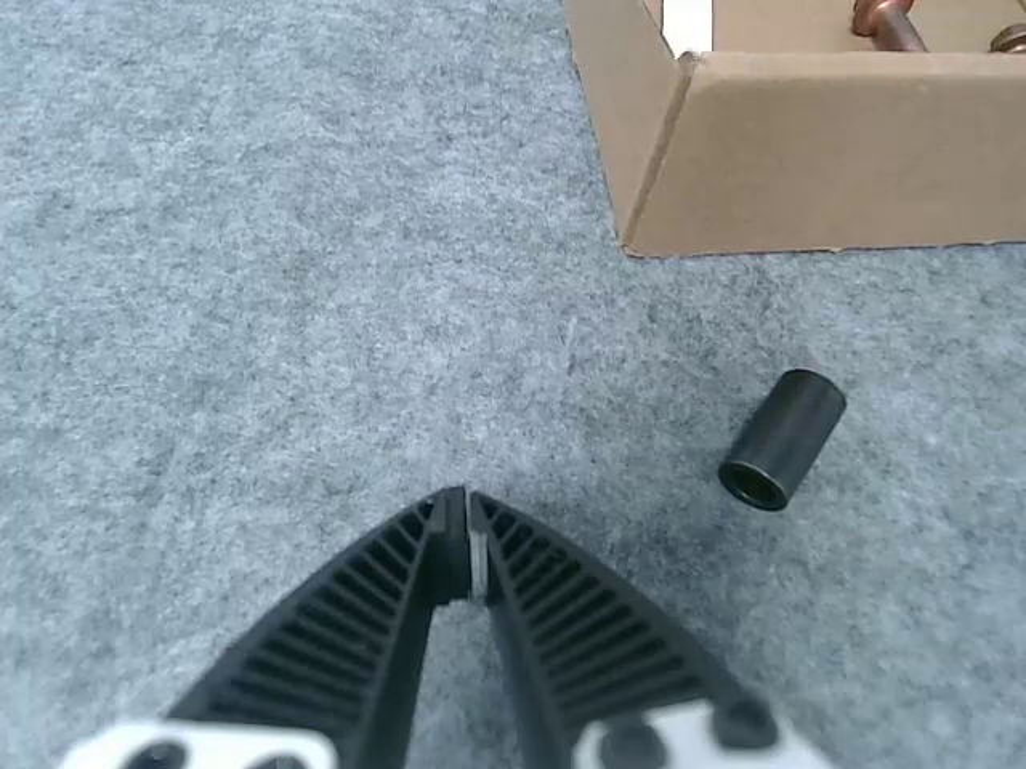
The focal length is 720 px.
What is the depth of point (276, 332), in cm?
19.3
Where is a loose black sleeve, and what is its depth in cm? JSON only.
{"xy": [783, 439], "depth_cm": 17.6}
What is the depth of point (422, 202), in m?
0.217
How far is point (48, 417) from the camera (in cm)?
17.7
